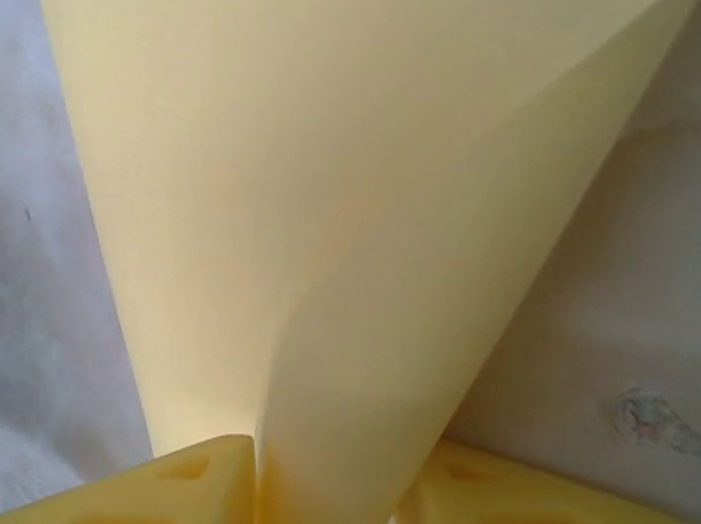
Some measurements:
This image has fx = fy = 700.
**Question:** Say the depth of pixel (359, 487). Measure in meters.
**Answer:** 0.094 m.

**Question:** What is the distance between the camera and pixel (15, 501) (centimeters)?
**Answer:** 20.3 cm.

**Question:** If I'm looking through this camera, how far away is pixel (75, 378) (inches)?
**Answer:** 6.0 in.

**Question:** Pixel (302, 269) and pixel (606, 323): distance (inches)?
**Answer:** 1.5 in.

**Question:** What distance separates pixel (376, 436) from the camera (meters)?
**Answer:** 0.090 m.

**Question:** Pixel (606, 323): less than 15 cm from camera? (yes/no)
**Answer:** Yes.

